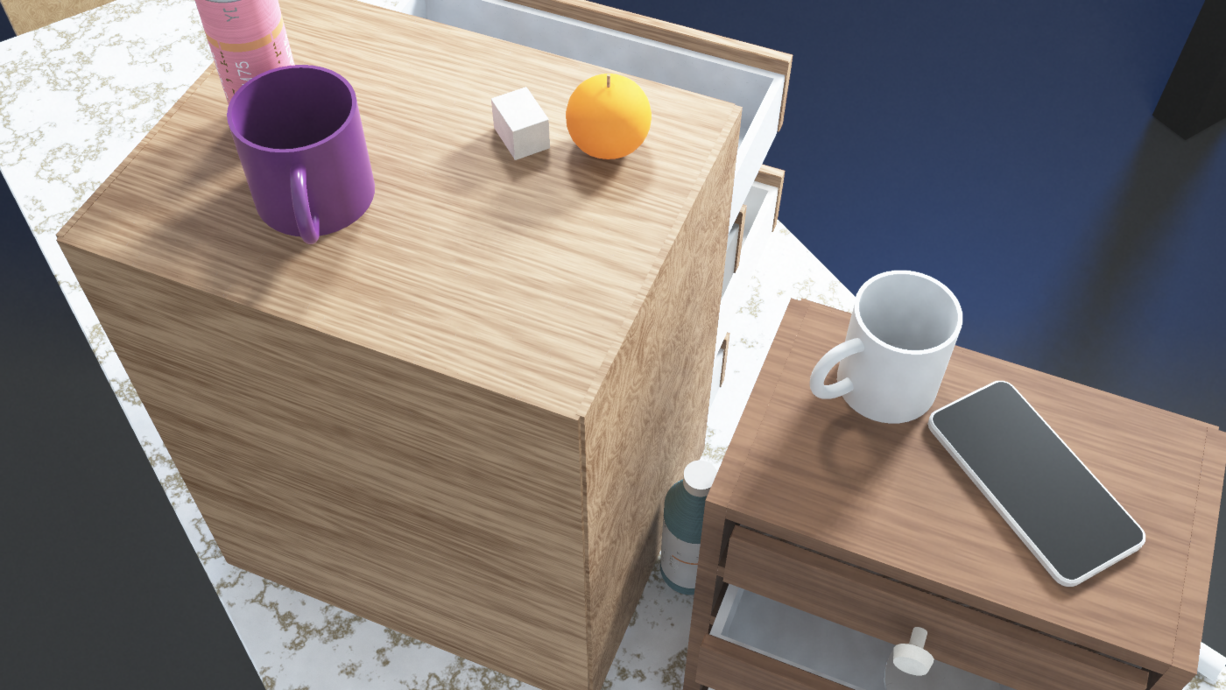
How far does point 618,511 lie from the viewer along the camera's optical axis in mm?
982

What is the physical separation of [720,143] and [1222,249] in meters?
2.15

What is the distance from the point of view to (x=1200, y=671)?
117.3 centimetres

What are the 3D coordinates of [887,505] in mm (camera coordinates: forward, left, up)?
(874, -192, -112)

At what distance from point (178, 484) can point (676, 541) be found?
536 millimetres

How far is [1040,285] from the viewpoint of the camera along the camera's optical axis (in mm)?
2631

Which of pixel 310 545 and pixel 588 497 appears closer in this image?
pixel 588 497

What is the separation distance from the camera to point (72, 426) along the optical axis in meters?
2.41

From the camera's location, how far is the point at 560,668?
111.4 centimetres

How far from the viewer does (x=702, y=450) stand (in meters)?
1.32

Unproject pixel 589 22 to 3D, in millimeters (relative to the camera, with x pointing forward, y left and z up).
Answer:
(1192, 22, 307)

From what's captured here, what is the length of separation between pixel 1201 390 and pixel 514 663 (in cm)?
182.9

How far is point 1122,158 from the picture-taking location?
9.376ft

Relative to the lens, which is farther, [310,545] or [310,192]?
[310,545]

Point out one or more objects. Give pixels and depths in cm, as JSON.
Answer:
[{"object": "phone", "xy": [1036, 483], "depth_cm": 87.5}]

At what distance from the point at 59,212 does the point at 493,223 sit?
897mm

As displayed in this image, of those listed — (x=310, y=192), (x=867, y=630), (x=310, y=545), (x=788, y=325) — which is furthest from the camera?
(x=310, y=545)

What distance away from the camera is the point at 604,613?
1066mm
